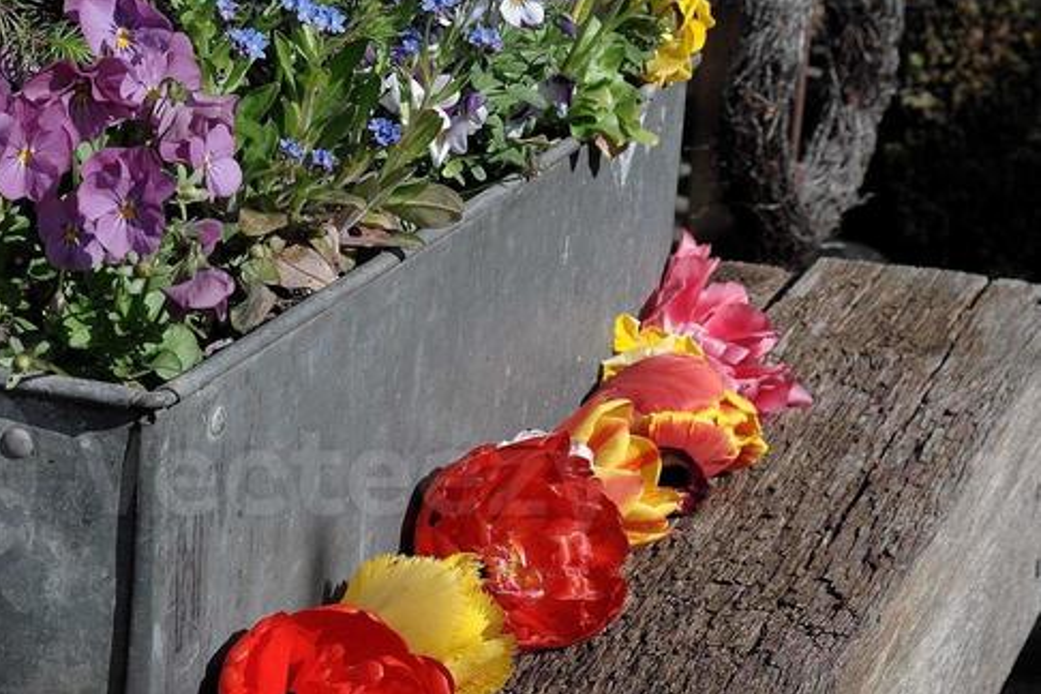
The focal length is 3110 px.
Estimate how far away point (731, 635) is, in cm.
116.6
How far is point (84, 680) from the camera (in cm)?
105.8
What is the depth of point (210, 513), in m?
1.066
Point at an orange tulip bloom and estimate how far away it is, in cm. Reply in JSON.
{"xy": [686, 405], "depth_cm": 125.7}
